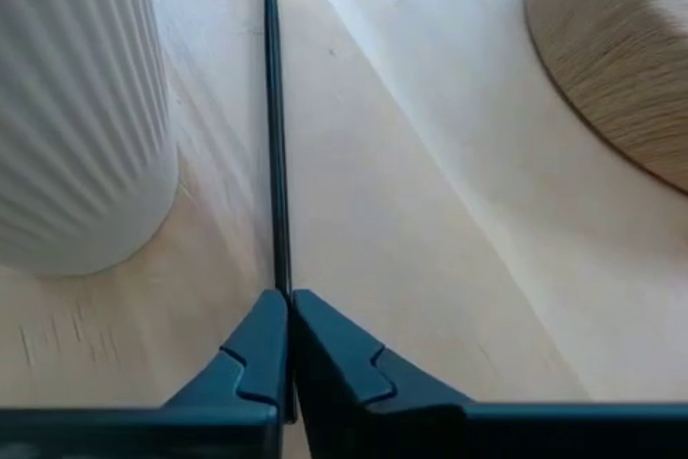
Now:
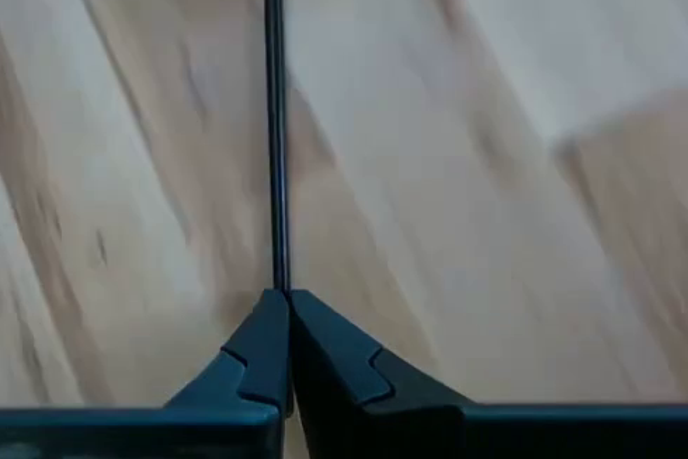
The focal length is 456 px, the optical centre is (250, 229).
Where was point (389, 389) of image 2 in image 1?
on the gripper
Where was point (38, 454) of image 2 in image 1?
on the gripper
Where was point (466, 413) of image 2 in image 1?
on the gripper
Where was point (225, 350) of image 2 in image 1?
on the gripper
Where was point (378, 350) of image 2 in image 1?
on the gripper
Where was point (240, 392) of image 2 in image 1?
on the gripper
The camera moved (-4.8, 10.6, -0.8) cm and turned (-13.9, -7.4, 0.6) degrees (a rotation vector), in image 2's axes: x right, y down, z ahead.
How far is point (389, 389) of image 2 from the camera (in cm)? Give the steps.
Match in image 1: it moves with the camera, so can't triangulate
Estimated depth ≈ 6.0 cm
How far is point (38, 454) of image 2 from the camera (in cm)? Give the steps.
Match in image 1: it moves with the camera, so can't triangulate
Estimated depth ≈ 3.5 cm
